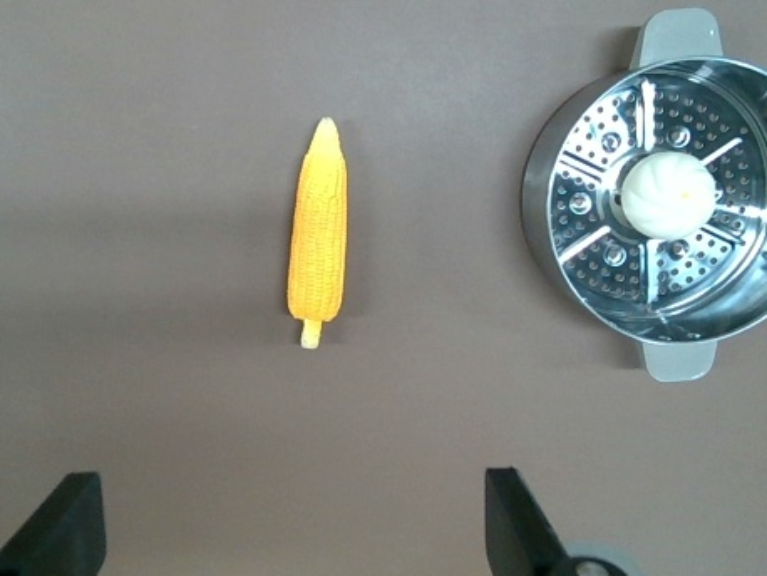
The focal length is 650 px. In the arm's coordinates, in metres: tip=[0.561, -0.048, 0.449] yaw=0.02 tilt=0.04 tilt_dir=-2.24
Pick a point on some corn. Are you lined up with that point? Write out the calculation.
Corn: pixel (319, 241)
Going straight down, the gripper lands at: (335, 242)
Error right in the image ≈ -0.014 m
Error up in the image ≈ 0.001 m
Image right, in the arm's axes = (cos(yaw), sin(yaw)) = (cos(0.02), sin(0.02)) = (1.000, 0.020)
Image up, in the arm's axes = (-sin(yaw), cos(yaw)) = (-0.020, 1.000)
Move = error right × image right + error up × image up = -0.014 × (1.000, 0.020) + 0.001 × (-0.020, 1.000) = (-0.014, 0.001) m
Goal = tip + move = (0.561, -0.048) + (-0.014, 0.001) = (0.547, -0.047) m
Distance to move = √((-0.014)² + 0.001²) = 0.014 m
Lined up (within 0.02 m)? 0.014 < 0.02, so yes
